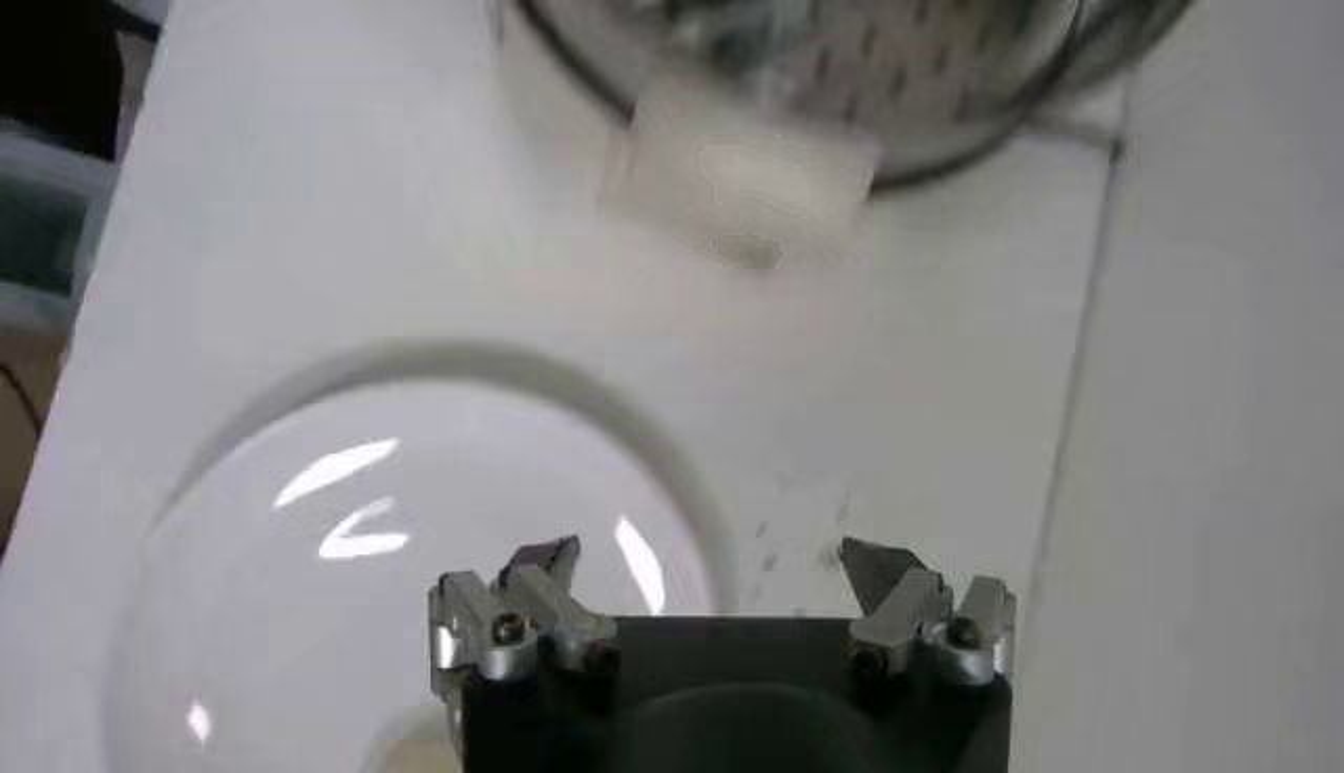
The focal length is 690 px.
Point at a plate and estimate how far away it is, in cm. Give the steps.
Position in the image: (393, 486)
Edges: (289, 417), (438, 723)
Size in pixels = √((438 − 289)² + (723 − 417)²) = 340 px
Actual size ≈ 19.4 cm
Depth = focal length × actual size ÷ size in pixels = 690 × 19.4 ÷ 340 = 39.4 cm
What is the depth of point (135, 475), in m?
0.37
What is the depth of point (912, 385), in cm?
47.1
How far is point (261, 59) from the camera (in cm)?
39.3
